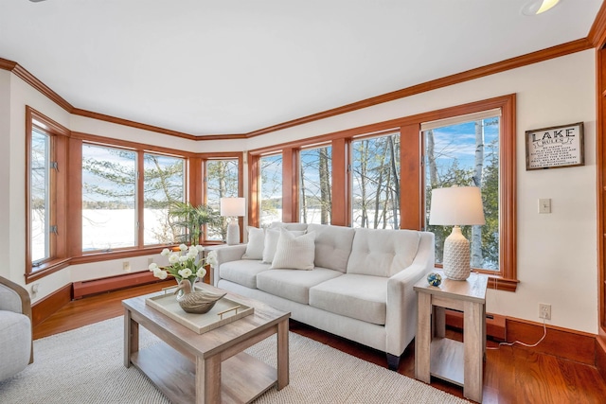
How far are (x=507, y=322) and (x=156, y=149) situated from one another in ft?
15.8

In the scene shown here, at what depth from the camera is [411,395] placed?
1691 mm

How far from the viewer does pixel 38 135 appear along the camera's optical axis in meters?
3.05

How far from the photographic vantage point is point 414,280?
6.61 feet

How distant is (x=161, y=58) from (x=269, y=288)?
2227mm

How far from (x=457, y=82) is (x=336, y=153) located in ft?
4.87

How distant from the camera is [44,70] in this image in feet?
8.16

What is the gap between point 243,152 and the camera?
4680 mm

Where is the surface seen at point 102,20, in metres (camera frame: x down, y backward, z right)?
(-1.20, -1.81, -1.32)

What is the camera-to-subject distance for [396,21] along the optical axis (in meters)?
1.83

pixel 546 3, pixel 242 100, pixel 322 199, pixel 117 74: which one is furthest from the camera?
pixel 322 199

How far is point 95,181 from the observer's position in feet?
12.3

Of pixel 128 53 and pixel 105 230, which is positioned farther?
pixel 105 230

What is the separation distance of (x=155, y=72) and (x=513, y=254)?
3527mm

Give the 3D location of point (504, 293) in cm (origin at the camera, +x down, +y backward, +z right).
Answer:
(79, -236, 173)

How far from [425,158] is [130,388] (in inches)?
124

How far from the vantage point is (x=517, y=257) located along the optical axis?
7.56 ft

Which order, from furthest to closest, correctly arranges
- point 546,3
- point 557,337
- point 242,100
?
point 242,100
point 557,337
point 546,3

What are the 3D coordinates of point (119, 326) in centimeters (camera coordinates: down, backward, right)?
(120, -263, -175)

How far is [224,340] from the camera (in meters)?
1.44

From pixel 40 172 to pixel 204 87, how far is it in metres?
2.14

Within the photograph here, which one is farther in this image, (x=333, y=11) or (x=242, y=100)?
(x=242, y=100)

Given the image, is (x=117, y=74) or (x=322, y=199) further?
(x=322, y=199)
